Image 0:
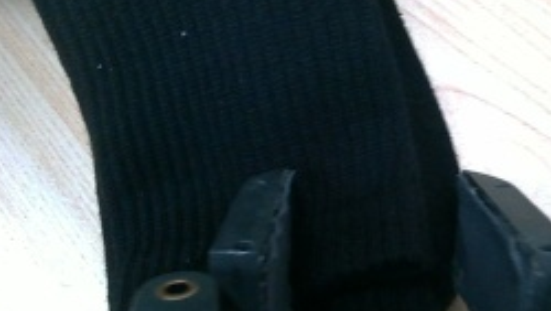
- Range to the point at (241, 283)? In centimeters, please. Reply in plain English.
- The point at (241, 283) is at a depth of 7.0 cm.
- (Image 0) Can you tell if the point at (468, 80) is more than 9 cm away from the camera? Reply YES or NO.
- YES
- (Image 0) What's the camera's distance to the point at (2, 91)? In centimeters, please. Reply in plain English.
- The distance between the camera and the point at (2, 91) comes out to 15.3 cm.
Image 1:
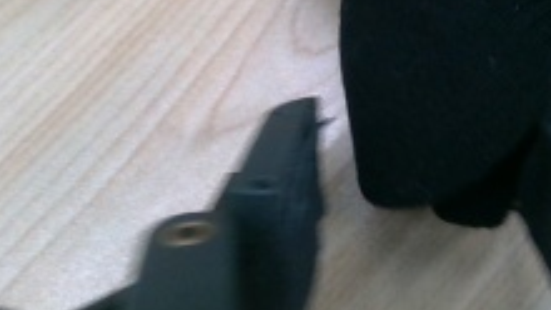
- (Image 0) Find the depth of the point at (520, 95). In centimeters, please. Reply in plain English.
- The distance between the camera and the point at (520, 95) comes out to 11.6 cm.
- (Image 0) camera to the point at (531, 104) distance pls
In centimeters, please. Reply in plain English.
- The depth of the point at (531, 104) is 11.5 cm.
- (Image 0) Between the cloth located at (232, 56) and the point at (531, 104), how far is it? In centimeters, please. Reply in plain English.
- The direct distance between the point at (531, 104) and the cloth located at (232, 56) works out to 7.5 cm.
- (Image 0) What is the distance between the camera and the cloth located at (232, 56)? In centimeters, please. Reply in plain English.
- The cloth located at (232, 56) is at a depth of 10.5 cm.
